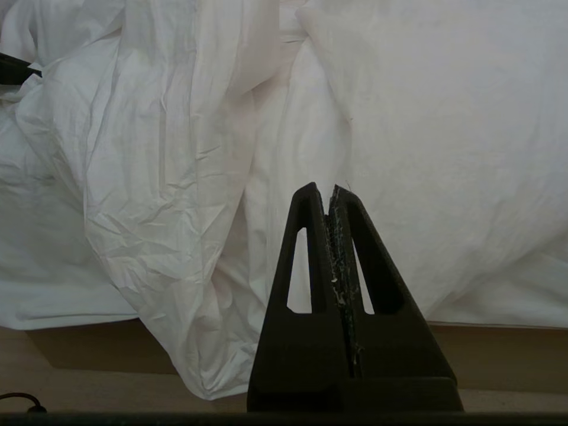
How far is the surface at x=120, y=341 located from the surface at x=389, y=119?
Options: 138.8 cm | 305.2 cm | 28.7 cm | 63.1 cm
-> 63.1 cm
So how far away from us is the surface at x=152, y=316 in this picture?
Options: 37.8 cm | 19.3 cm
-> 37.8 cm
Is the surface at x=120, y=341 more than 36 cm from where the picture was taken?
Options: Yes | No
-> Yes
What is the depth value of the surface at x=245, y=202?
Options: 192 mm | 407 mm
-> 407 mm
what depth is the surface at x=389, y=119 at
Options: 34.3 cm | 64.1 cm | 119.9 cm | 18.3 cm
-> 34.3 cm
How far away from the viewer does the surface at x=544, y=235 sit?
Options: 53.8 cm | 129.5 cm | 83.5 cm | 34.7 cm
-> 34.7 cm
